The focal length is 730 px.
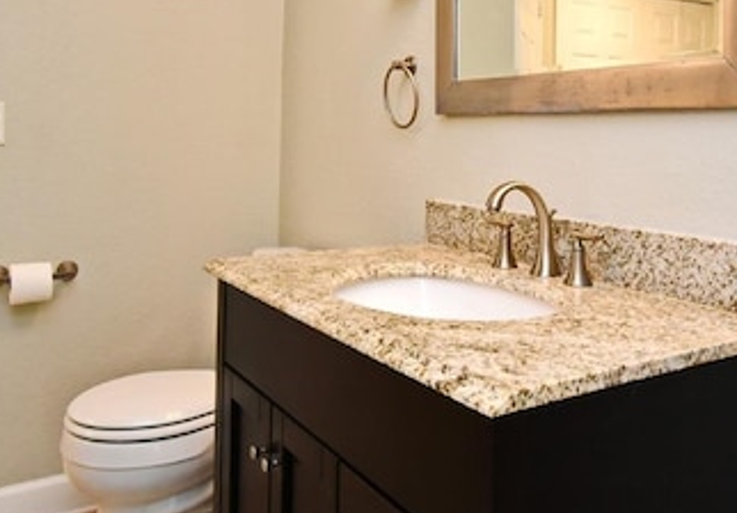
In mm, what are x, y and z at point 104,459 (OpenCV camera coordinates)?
(-572, 436, 1783)

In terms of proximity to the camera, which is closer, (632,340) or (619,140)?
(632,340)

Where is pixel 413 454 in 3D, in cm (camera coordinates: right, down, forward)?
(6, 23, 88)

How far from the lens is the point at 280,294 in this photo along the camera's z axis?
3.90 feet

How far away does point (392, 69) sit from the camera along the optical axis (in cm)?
180

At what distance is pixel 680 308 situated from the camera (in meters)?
1.04

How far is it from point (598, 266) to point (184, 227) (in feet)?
5.01

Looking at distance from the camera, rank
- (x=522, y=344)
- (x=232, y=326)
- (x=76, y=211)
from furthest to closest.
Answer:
(x=76, y=211) > (x=232, y=326) > (x=522, y=344)

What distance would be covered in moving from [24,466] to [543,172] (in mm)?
1762

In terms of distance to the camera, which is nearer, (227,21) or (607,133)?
(607,133)

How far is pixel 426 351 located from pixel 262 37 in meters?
1.82

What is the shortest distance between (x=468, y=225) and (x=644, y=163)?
497 mm

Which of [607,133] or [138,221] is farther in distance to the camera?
[138,221]

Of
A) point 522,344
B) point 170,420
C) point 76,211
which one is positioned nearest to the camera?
point 522,344

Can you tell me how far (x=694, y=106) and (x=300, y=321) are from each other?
2.22 feet

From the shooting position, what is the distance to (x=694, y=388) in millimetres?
858

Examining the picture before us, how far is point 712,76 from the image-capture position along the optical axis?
3.23ft

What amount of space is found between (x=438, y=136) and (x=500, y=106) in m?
0.26

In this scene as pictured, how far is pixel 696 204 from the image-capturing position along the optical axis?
1049 mm

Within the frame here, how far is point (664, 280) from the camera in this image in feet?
3.63

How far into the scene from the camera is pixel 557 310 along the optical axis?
1.10m

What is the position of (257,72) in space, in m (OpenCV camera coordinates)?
(-0.36, -0.62, 2.43)

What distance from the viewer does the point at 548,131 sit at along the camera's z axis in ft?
4.39
